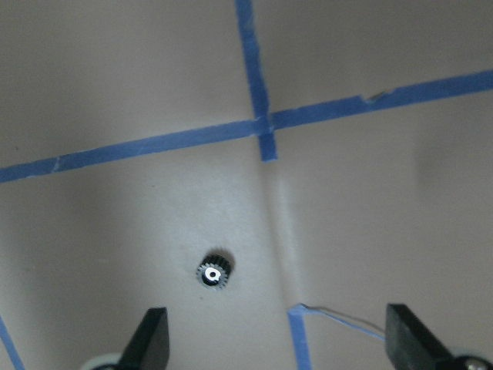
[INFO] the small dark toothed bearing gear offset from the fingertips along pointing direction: 0.07 m
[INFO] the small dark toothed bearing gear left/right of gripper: Left
